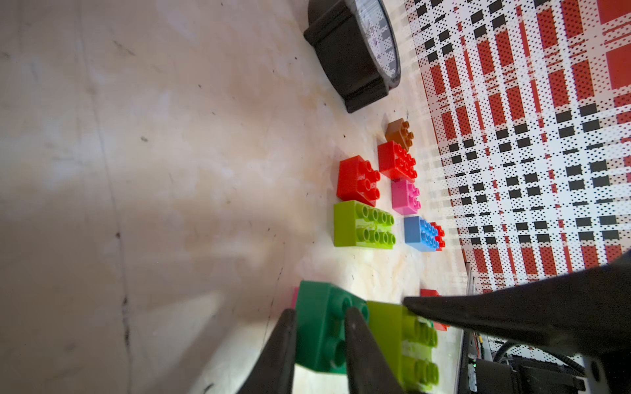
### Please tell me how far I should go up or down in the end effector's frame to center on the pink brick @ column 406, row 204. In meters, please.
down: 0.037

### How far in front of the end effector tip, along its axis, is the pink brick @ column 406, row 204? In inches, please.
6.4

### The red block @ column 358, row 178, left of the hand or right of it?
right

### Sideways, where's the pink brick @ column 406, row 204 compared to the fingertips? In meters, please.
right: 0.101

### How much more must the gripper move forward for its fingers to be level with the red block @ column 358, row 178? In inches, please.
3.9

